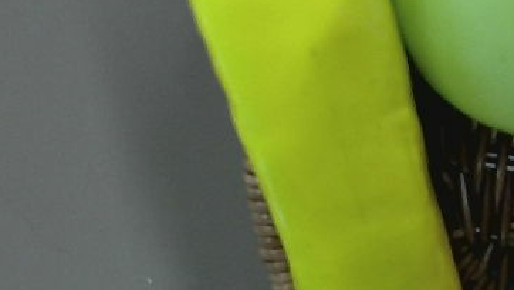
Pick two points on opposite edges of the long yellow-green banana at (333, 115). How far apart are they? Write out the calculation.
Actual span ≈ 3.1 cm
Edges: (241, 138), (410, 96)
Span in the image = √((410 − 241)² + (138 − 96)²) = 174 px
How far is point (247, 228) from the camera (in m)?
0.216
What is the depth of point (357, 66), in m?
0.112
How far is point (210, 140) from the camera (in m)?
0.210
